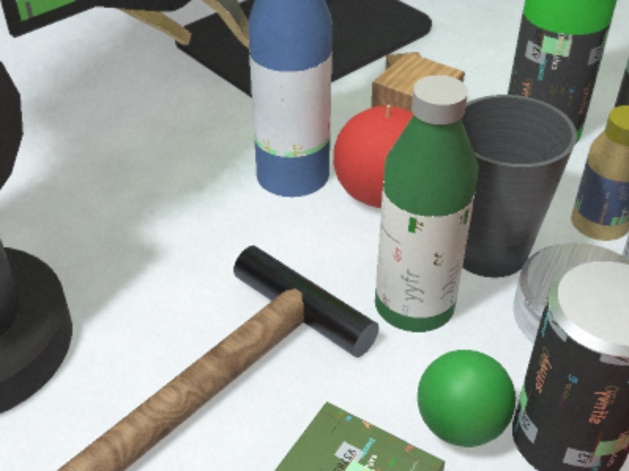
Question: Which of the ball located at (465, 397) and the spot at (495, 270) is at the front, depth-wise?
Answer: ball located at (465, 397)

Question: For the bottle located at (615, 175) and the spot at (602, 274), how much farther from the camera is the first? (Unit: cm)
Answer: 16.0

Question: If you measured straight from the hammer located at (134, 437) to the bottle located at (615, 175) with a ruler, what would you get? (Unit: cm)
Answer: 37.1

Question: Which one is more in the foreground, the spot at (546, 364) or the spot at (180, 230)?
Answer: spot at (546, 364)

Question: I want to know how far the hammer located at (134, 437) is from the camera. (Unit: cm)
Answer: 49.7

Question: What's the range from the camera to the spot at (70, 381)? (Unit: cm)
Answer: 55.5

